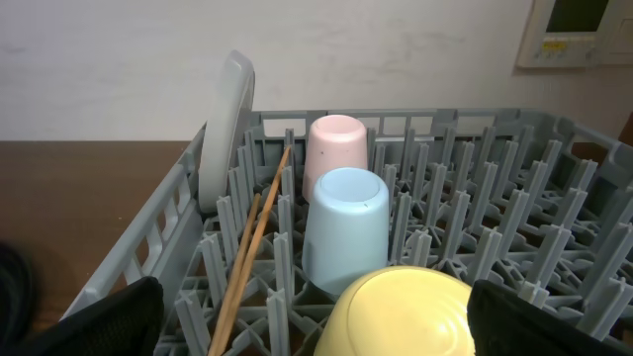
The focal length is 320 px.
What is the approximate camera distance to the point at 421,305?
0.17 meters

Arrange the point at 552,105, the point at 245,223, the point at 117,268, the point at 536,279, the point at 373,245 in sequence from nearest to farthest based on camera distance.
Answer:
the point at 117,268, the point at 373,245, the point at 536,279, the point at 245,223, the point at 552,105

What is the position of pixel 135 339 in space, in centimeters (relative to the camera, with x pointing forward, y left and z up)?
(8.2, 4.6, -4.2)

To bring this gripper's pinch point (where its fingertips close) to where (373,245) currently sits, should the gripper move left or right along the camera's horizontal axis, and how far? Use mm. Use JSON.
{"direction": "right", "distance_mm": 45}

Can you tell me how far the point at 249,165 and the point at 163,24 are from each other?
1.055 feet

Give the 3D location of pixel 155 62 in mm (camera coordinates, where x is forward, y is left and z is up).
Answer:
(564, 279, 202)

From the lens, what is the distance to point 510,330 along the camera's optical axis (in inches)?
2.94

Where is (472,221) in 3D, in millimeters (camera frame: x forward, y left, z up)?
(369, -183, -51)

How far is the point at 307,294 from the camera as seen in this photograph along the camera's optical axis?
283 millimetres

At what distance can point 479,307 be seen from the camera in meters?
0.09

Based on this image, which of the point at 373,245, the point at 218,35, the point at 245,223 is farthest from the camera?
the point at 218,35

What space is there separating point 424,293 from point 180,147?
544mm

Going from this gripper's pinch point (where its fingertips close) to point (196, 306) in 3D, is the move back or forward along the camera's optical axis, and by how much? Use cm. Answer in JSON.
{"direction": "forward", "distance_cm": 10.3}

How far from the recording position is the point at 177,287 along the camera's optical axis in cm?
28.5

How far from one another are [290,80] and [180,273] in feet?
1.31

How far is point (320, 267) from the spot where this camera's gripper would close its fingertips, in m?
0.16

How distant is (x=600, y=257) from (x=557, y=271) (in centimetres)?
4.9

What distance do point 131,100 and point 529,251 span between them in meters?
0.66

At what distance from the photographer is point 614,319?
0.672ft

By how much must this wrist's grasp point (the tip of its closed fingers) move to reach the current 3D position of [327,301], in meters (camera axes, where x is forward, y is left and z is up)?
(0.185, -0.013, -0.074)

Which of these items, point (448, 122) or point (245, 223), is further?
point (448, 122)

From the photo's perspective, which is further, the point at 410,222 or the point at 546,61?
the point at 546,61

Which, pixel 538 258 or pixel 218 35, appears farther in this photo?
pixel 218 35

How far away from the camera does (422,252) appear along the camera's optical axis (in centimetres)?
24.3

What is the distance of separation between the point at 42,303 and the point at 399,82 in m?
0.58

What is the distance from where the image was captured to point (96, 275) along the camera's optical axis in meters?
0.19

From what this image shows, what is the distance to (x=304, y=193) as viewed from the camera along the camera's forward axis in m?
0.37
